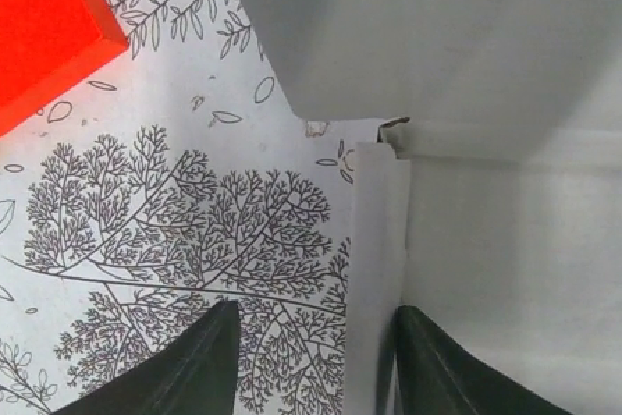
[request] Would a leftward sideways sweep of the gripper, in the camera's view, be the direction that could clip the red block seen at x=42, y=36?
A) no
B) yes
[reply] B) yes
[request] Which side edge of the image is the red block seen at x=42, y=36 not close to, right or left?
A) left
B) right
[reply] B) right
